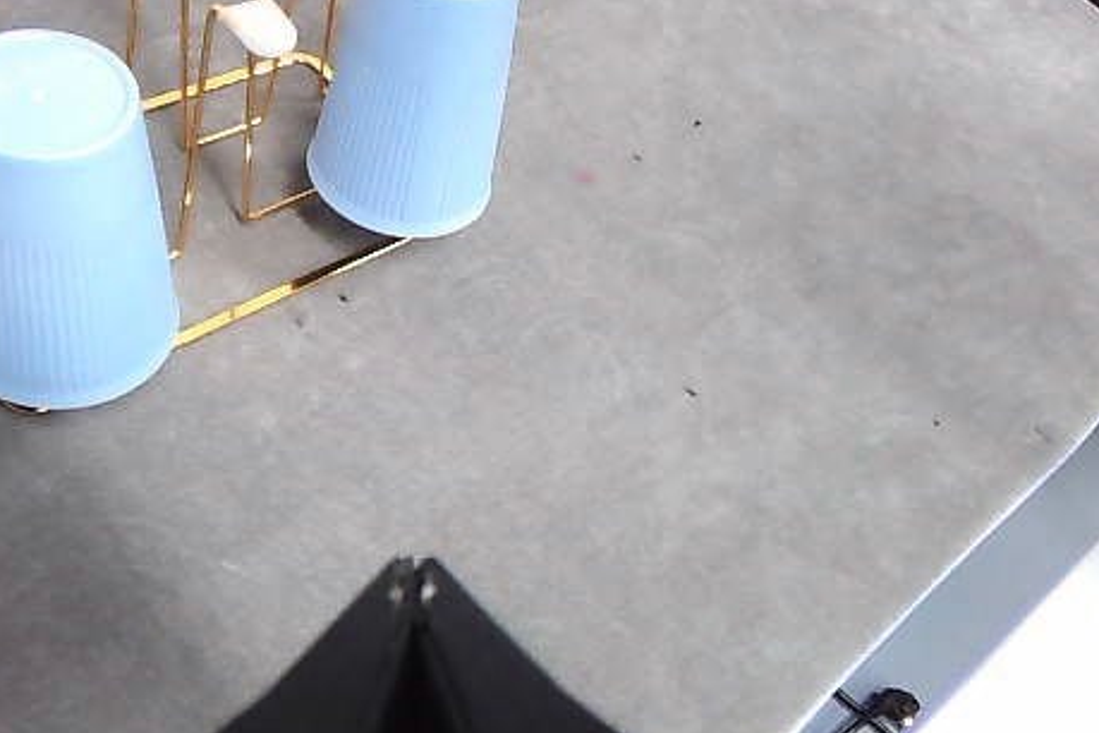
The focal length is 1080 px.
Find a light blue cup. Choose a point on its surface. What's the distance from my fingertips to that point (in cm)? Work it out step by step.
Where the fingertips would meet: at (412, 595), depth ≈ 13.3 cm
Light blue cup: at (51, 231), depth ≈ 32.7 cm
Forward = object depth - fingertip depth = 32.7 - 13.3 = 19.4 cm
Right of the fingertips ≈ -10.8 cm
Down from the fingertips ≈ -7.0 cm
Distance = sqrt(forward^2 + right^2 + down^2) = sqrt(19.4^2 + (-10.8)^2 + (-7.0)^2) = 23.3 cm
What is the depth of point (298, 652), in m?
0.399
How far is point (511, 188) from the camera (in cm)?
55.9
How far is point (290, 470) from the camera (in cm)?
43.9
